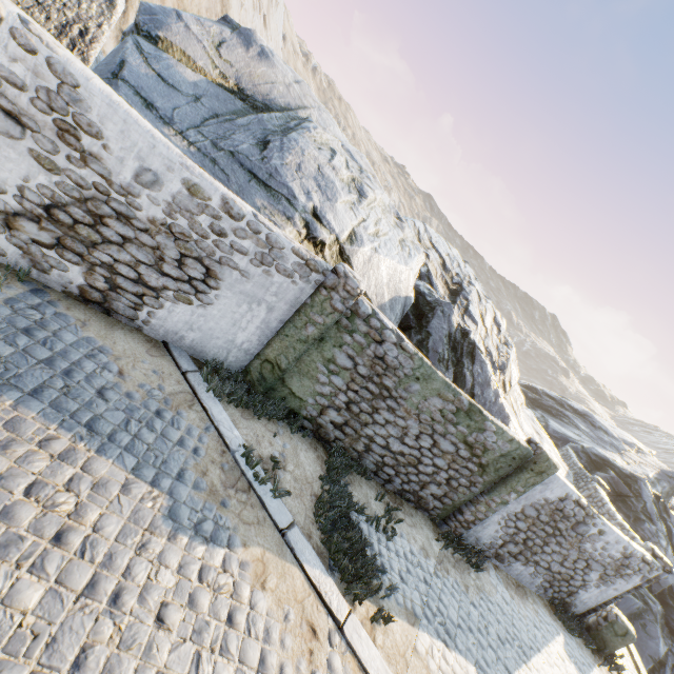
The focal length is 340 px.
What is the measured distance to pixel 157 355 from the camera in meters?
5.94

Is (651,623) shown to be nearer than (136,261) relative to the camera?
No

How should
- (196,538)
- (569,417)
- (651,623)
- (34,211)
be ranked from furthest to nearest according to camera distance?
(569,417), (651,623), (34,211), (196,538)

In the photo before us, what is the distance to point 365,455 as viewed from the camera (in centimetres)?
776

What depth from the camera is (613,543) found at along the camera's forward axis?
9.05 metres

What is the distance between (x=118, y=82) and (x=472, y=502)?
37.5 feet

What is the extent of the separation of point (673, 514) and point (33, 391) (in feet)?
87.4

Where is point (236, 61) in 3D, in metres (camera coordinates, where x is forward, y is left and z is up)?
(8.92, 2.66, 7.29)

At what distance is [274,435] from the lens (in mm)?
6570

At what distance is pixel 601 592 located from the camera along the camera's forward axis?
32.3 ft

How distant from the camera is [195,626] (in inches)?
138

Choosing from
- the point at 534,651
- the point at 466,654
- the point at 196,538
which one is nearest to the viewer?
the point at 196,538

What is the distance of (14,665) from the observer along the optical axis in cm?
254

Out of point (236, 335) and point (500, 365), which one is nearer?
point (236, 335)

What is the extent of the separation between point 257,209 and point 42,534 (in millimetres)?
5382

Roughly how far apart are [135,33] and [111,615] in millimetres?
10532

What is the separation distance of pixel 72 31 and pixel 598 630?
18.3 meters

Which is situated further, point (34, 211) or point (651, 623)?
point (651, 623)

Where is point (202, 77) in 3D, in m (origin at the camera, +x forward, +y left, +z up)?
(7.79, 3.10, 6.00)

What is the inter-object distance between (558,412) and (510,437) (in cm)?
2329

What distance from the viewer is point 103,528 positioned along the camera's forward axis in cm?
356

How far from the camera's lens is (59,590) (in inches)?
118

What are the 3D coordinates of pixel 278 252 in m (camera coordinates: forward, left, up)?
(5.79, 1.00, 1.46)
